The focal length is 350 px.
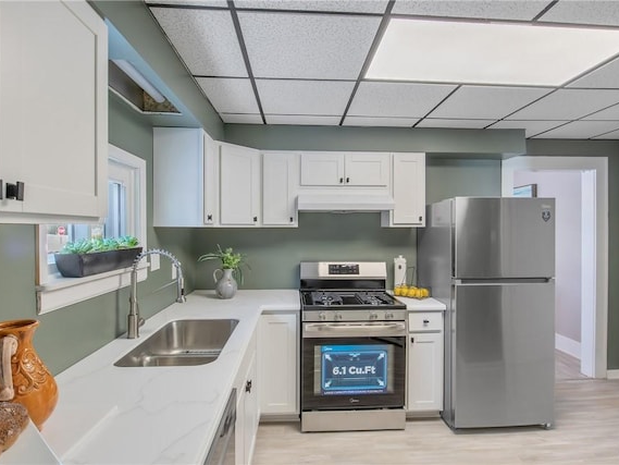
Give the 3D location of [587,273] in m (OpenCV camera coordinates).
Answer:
(2.78, 0.41, 3.41)

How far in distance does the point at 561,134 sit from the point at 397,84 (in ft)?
6.88

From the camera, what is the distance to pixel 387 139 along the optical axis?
9.81 ft

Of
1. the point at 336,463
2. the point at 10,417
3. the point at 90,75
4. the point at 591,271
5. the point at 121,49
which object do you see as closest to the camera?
the point at 10,417

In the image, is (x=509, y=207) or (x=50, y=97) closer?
(x=50, y=97)

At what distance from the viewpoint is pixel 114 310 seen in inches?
68.7

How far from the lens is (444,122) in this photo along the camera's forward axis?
2.81 m

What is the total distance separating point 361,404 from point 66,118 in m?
2.42

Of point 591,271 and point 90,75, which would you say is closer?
point 90,75

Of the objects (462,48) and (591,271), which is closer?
(462,48)

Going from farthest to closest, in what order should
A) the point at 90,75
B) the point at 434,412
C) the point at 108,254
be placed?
the point at 434,412 > the point at 108,254 > the point at 90,75

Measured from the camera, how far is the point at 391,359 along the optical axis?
8.25 ft

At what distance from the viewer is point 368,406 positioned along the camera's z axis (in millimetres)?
2504

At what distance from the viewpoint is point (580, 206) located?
3.90 metres

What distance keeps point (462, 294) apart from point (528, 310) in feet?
1.66

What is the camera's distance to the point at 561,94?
7.22ft

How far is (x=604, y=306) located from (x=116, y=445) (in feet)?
13.6

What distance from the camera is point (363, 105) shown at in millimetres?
2438

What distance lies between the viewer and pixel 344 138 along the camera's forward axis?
117 inches

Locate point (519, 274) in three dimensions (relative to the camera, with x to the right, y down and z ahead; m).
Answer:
(1.51, 0.30, 2.48)

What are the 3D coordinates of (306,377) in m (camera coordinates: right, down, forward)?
(-0.02, 1.03, 2.50)

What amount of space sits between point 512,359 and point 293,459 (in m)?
1.68

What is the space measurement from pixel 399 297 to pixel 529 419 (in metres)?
1.24
